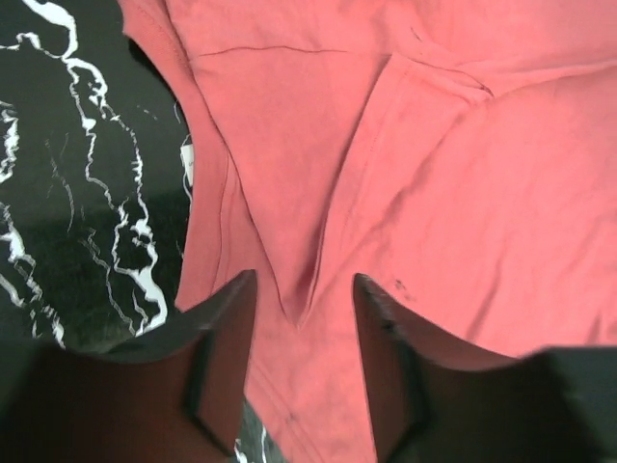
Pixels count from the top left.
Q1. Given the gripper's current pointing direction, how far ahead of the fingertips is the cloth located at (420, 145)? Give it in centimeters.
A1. approx. 13.6 cm

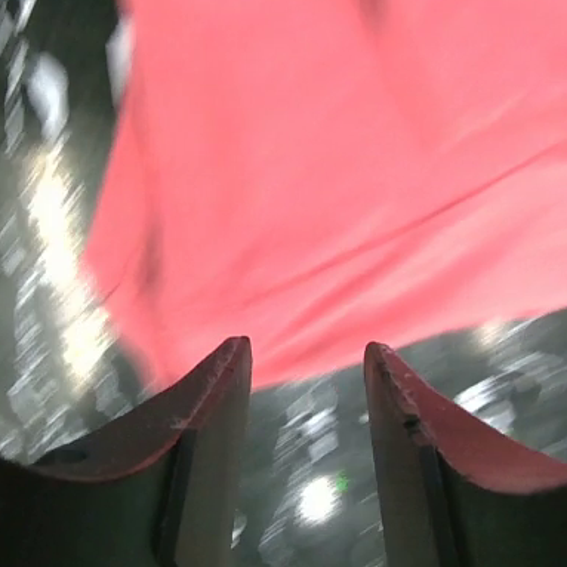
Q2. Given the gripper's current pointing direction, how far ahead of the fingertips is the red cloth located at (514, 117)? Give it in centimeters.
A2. approx. 13.5 cm

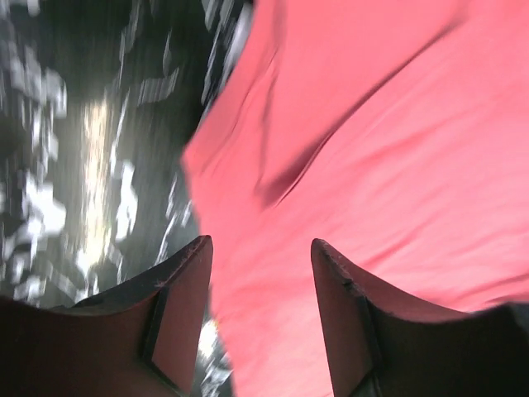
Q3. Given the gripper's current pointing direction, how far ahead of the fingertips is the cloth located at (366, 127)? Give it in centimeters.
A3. approx. 12.4 cm

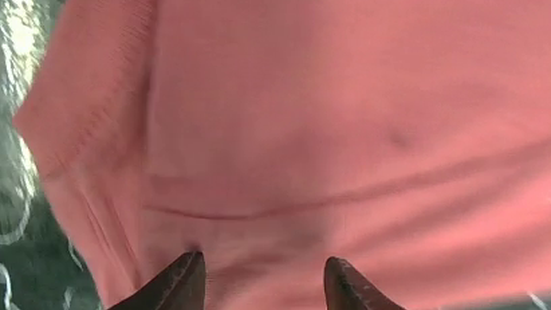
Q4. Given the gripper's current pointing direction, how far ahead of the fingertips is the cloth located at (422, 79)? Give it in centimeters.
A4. approx. 4.7 cm

